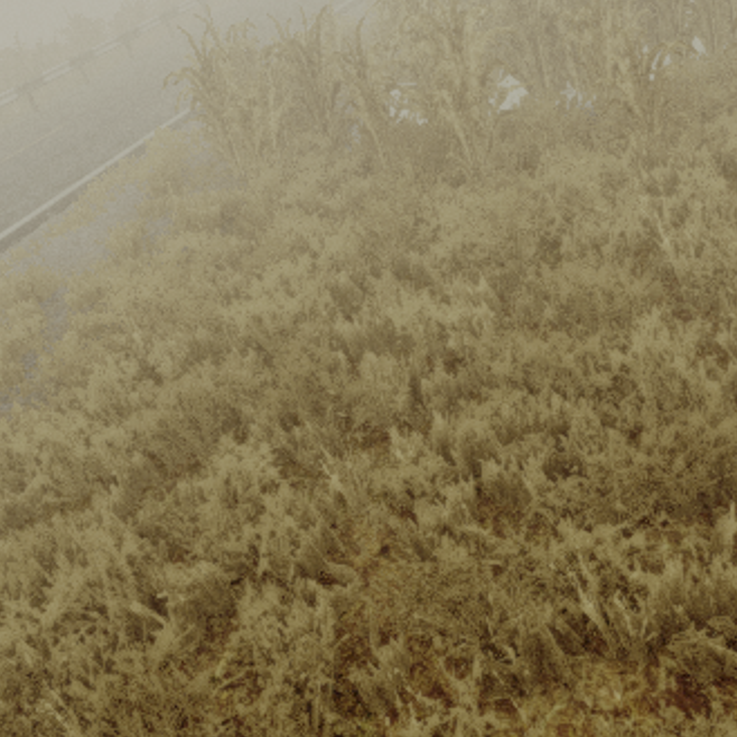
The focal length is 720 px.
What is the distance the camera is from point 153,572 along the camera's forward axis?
13.2 ft

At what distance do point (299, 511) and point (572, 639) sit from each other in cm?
144

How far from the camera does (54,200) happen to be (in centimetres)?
999

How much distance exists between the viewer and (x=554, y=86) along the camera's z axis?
27.4 feet

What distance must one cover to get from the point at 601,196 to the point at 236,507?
3609mm

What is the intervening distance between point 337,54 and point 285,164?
143 centimetres

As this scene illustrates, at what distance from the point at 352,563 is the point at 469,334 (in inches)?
69.3

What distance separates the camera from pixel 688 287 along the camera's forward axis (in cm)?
488

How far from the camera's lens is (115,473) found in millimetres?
4722

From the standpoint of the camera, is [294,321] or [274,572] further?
[294,321]

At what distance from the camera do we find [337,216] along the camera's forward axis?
7.09 m

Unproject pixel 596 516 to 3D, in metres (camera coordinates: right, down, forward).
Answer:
(1.05, 0.65, 3.73)

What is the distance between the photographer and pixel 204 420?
4.83 m

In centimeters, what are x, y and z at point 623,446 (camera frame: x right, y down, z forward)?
(110, 30, 342)

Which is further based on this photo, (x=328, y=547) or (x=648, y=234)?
(x=648, y=234)

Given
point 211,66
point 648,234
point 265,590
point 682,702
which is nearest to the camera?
point 682,702

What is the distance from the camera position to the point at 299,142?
8.07 m

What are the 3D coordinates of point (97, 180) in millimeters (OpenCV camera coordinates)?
(-4130, -2856, 10177)

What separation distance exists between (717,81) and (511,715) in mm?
5848

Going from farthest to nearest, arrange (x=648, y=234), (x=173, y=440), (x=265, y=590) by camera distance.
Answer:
(x=648, y=234) > (x=173, y=440) > (x=265, y=590)

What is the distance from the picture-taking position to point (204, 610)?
13.1 feet

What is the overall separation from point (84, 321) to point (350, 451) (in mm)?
3266

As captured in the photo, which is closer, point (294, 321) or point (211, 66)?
point (294, 321)
